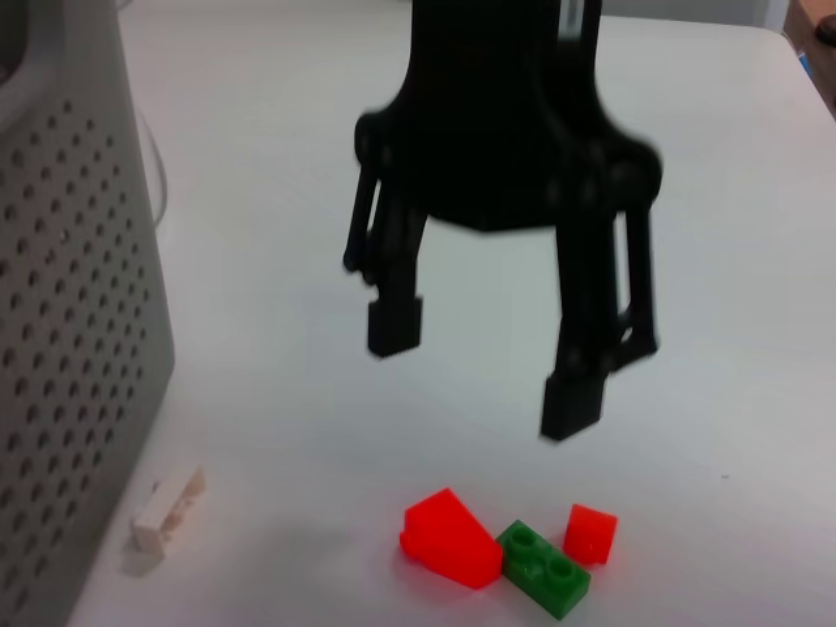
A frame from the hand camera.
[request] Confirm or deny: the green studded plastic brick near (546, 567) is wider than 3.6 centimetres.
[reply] No
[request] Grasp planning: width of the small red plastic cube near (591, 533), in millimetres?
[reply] About 15 millimetres.
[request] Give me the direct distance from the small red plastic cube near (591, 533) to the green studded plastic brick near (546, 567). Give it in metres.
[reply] About 0.022 metres.
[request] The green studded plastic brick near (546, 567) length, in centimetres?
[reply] Maybe 3.3 centimetres.
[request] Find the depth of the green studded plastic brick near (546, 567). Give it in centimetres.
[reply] About 26.2 centimetres from the camera.
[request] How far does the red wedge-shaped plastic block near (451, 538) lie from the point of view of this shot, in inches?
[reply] Looks like 10.5 inches.
